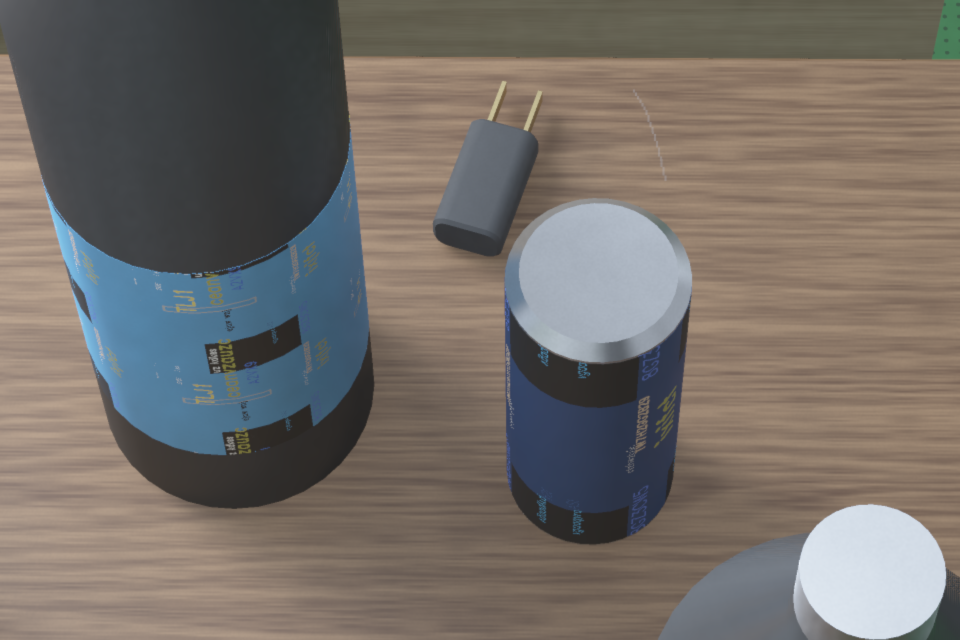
how far is it the plug near (x=487, y=182) to the can near (x=594, y=368)
No need to be exact.
7 inches

Jaw opening for the can? No need to be exact.
2 inches

What's the depth to the plug? No need to be exact.
40 inches

